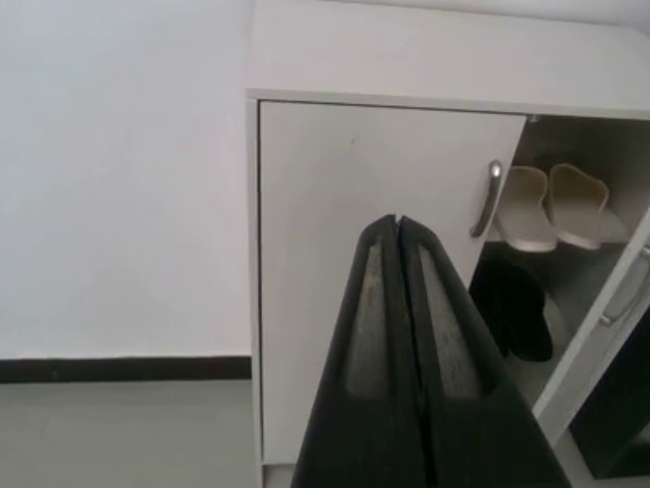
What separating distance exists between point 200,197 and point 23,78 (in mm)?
287

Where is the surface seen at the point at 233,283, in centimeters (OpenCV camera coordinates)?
(-17.0, 7.5, 100.3)

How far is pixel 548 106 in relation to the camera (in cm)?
49.0

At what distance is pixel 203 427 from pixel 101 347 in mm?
260

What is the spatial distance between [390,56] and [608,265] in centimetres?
47.5

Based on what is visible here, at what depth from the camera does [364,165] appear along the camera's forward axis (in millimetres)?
512

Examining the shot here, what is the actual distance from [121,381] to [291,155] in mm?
837

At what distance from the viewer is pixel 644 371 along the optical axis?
906 mm

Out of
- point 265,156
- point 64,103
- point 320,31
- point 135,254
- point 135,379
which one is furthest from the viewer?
point 135,379

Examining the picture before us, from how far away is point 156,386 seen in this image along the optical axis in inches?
44.51

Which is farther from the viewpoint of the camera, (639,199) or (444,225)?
(639,199)

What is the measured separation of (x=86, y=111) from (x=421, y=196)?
517 mm

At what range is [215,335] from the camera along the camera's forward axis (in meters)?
1.092

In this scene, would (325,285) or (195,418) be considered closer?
(325,285)

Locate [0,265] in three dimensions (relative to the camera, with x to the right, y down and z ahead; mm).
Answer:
(-555, 38, 939)

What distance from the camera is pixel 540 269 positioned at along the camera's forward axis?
0.979 metres

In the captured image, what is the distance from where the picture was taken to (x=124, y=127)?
79.8 cm

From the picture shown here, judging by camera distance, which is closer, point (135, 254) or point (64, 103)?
point (64, 103)

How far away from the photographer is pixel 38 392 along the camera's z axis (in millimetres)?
1107

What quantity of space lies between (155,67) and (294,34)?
0.858 feet

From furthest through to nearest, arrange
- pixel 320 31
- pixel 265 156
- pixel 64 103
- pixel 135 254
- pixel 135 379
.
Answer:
pixel 135 379 > pixel 135 254 > pixel 64 103 > pixel 320 31 > pixel 265 156

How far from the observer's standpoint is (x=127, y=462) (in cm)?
102.1

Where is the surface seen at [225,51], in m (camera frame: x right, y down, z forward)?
(-0.135, -0.263, 0.740)
